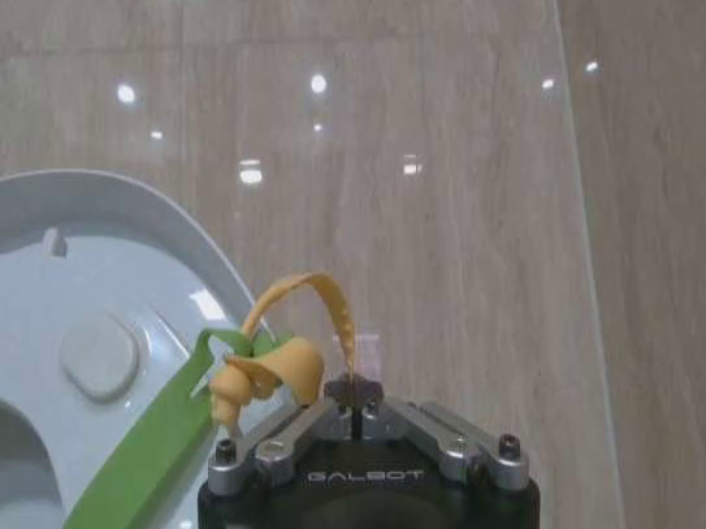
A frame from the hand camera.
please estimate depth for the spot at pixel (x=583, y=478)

around 60.6 cm

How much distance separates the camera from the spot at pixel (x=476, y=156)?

around 66.0 cm

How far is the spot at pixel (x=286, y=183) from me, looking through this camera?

around 63.6 cm

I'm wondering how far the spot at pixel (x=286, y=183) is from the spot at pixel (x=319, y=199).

around 5.3 cm

